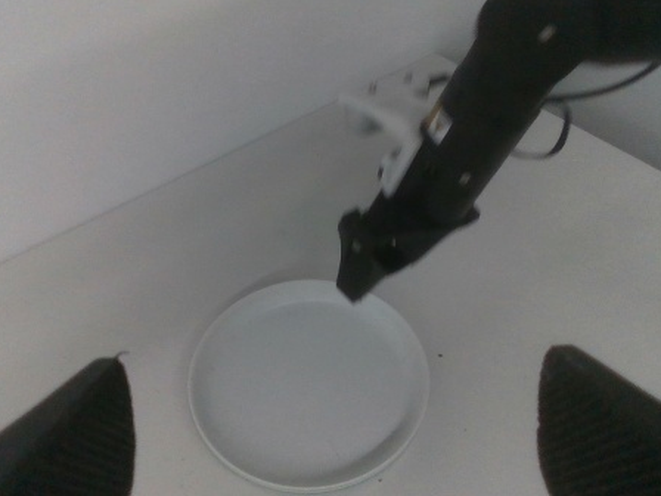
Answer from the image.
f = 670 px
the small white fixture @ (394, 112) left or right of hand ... right
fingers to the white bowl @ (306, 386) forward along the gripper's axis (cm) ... 36
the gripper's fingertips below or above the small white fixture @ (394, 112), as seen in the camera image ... below
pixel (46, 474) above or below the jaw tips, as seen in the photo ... below
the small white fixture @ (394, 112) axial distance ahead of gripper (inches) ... 13
